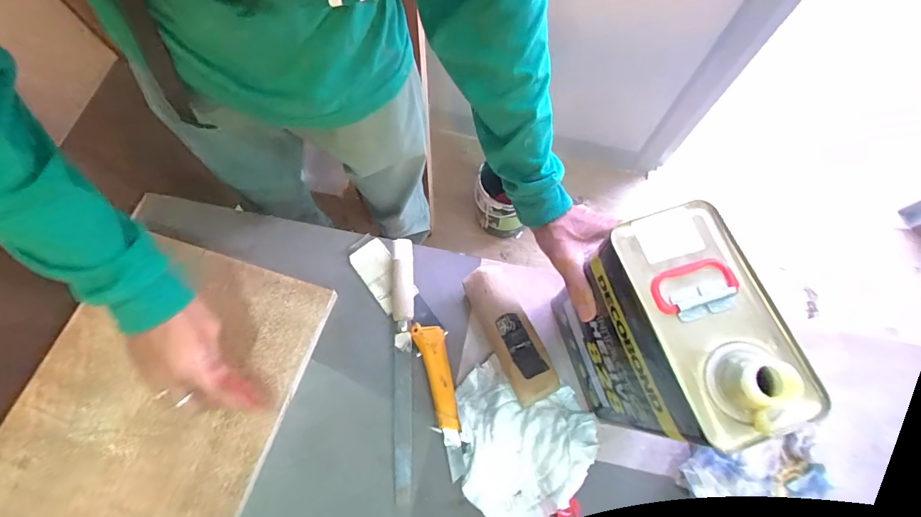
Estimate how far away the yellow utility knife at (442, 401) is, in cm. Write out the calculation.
Edges: (418, 323), (462, 481)
True span across the view ≈ 20.0 cm
Apparent span = √((462 - 418)² + (481 - 323)²) = 164 px
Focal length ≈ 400 px
Distance = focal length × true span / apparent span = 400 × 20.0 / 164 = 48.8 cm
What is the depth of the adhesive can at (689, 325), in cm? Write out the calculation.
Edges: (613, 228), (745, 449)
True span across the view ≈ 24.6 cm
Apparent span = √((745 - 613)² + (449 - 228)²) = 257 px
Distance = focal length × true span / apparent span = 400 × 24.6 / 257 = 38.3 cm
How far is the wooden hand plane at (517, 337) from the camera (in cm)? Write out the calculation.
Edges: (476, 269), (543, 398)
True span across the view ≈ 18.1 cm
Apparent span = √((543 - 476)² + (398 - 269)²) = 145 px
Distance = focal length × true span / apparent span = 400 × 18.1 / 145 = 49.9 cm
